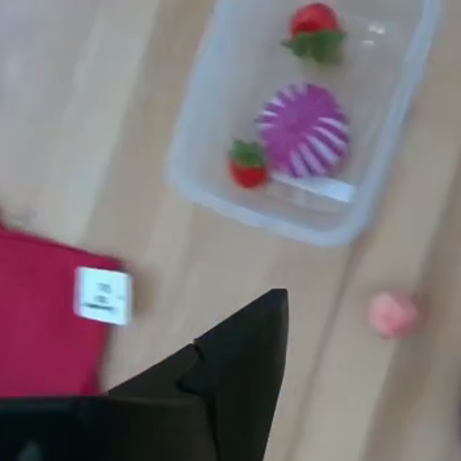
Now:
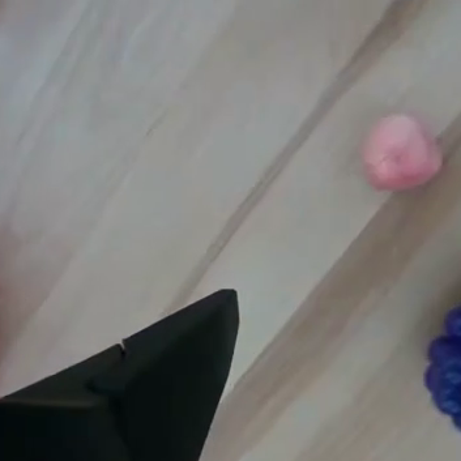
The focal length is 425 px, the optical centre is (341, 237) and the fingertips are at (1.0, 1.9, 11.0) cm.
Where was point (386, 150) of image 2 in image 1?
[380, 316]
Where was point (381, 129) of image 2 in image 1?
[373, 306]
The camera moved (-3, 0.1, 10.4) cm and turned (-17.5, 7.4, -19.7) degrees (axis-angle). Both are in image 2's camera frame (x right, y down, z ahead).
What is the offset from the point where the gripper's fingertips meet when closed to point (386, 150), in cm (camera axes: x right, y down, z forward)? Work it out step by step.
Match in image 1: (380, 316)
Lens distortion: small
Without the rotation = (380, 316) rotated by (17.5, -7.4, 19.7) degrees = (319, 186)
Shift in x = 319 - 386 = -67 px
Pixels from centre = 319 - 341 = -22 px
Depth = (focal length * move right - pixels from centre * move ahead) / shift = (425 * (-3) - (-22) * 10.4) / (-67) = (-1275 - (-228.8)) / (-67) = -1046.2 / (-67) = 15.6 cm
Right of the camera = (x - centre x) * depth / focal length = (386 - 341) * 15.6 / 425 = 1.7 cm
Down from the camera = (y - centre y) * depth / focal length = (150 - 237) * 15.6 / 425 = -3.2 cm
From the fingertips = (right, down, depth) - fingertips = (1.7, -3.2, 15.6) - (1.0, 1.9, 11.0) = (0.7, -5.1, 4.6) cm
Between the fingers? no
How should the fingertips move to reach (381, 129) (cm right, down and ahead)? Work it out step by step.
Match in image 1: (373, 306)
Lens distortion: small
Without the rotation = (373, 306) rotated by (17.5, -7.4, 19.7) degrees = (316, 175)
Shift in x = 316 - 381 = -65 px
Pixels from centre = 316 - 341 = -25 px
Depth = (focal length * move right - pixels from centre * move ahead) / shift = (425 * (-3) - (-25) * 10.4) / (-65) = (-1275 - (-260)) / (-65) = -1015 / (-65) = 15.6 cm
Right of the camera = (x - centre x) * depth / focal length = (381 - 341) * 15.6 / 425 = 1.5 cm
Down from the camera = (y - centre y) * depth / focal length = (129 - 237) * 15.6 / 425 = -4.0 cm
From the fingertips = (right, down, depth) - fingertips = (1.5, -4.0, 15.6) - (1.0, 1.9, 11.0) = (0.5, -5.9, 4.6) cm
Between the fingers? no
